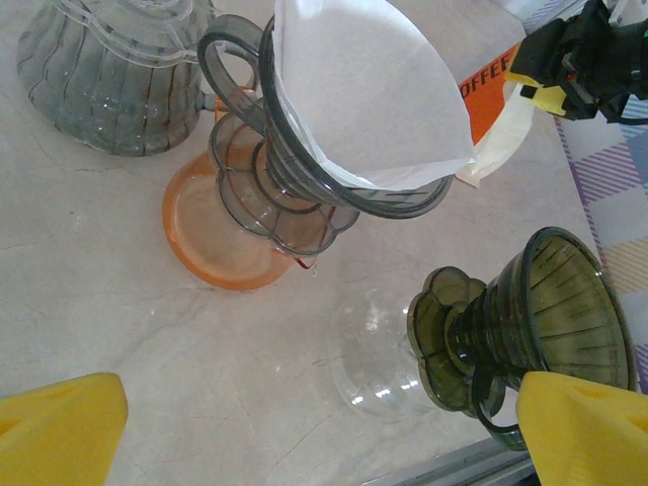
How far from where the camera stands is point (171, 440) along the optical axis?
235 millimetres

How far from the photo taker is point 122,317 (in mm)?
241

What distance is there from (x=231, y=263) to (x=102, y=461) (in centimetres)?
20.8

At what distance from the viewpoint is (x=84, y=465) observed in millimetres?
79

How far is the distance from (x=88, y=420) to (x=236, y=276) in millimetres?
208

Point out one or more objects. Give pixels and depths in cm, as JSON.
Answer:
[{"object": "white filter", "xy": [371, 90], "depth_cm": 20.4}]

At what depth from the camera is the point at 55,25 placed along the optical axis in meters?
0.209

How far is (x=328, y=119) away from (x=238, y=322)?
0.153 metres

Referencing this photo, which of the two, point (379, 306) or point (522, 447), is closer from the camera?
point (522, 447)

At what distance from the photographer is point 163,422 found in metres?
0.235

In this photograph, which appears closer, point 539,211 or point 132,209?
point 132,209

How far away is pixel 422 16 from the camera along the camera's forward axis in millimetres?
575

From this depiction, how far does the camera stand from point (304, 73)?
0.589 ft

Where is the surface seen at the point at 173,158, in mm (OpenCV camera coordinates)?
(-106, -63, 291)

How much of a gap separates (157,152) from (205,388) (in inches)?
6.36

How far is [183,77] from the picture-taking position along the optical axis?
23.7 centimetres

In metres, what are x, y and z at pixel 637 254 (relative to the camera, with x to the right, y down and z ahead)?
(0.554, 0.018, 0.683)

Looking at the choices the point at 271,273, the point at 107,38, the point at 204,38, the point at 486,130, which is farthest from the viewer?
the point at 486,130
